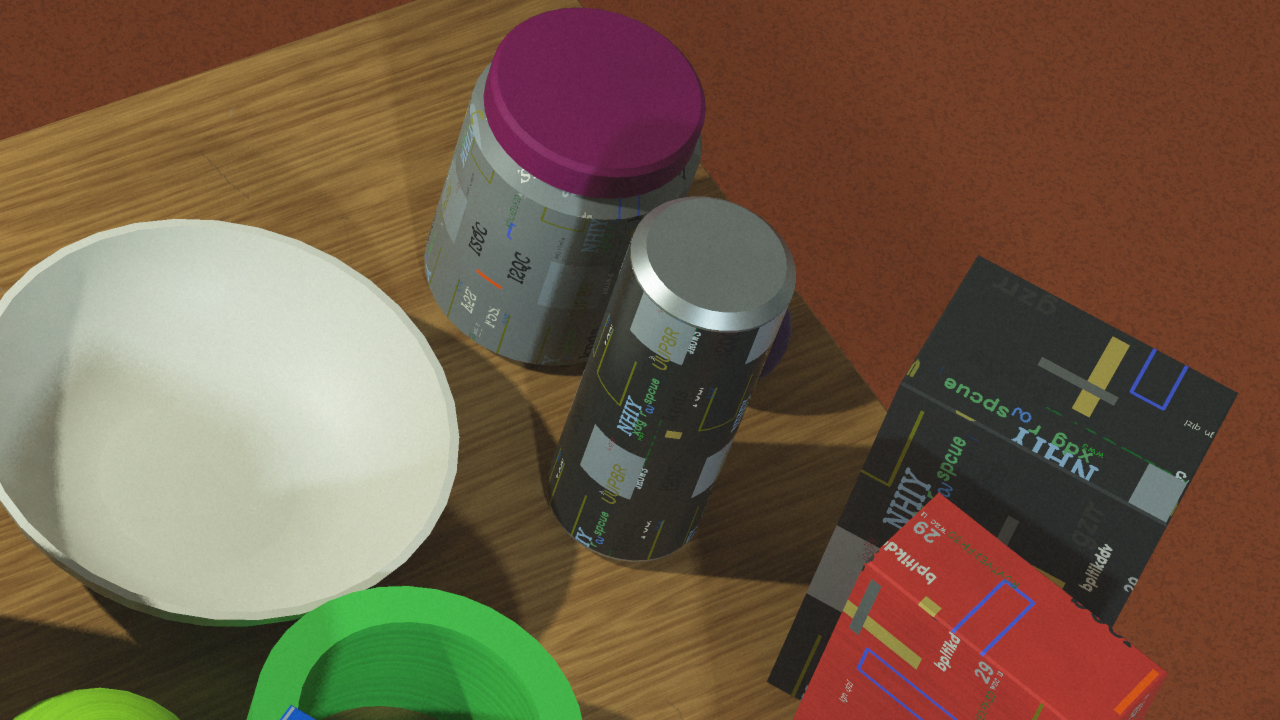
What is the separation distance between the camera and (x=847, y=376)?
64.41 inches

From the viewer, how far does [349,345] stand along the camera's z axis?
1.564 metres

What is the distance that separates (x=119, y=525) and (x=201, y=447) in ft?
0.141

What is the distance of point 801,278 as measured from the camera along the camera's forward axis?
8.721 feet

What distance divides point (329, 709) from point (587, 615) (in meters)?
0.099

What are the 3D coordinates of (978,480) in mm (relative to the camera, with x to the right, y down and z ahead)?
(102, 36, 1437)

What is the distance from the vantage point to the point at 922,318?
266.0cm

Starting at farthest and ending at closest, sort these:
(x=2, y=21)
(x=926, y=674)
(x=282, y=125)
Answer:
1. (x=2, y=21)
2. (x=282, y=125)
3. (x=926, y=674)

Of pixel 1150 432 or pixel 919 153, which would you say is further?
pixel 919 153

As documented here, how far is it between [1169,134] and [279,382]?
4.269 feet

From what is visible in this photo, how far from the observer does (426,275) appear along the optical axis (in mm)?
1613

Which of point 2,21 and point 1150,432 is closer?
point 1150,432

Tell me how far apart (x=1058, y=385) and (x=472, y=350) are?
0.819 feet

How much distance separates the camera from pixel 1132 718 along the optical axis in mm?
1384

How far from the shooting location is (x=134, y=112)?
1.635m

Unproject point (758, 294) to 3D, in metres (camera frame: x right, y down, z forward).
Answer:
(0.037, -0.020, 1.472)

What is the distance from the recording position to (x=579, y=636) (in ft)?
5.067
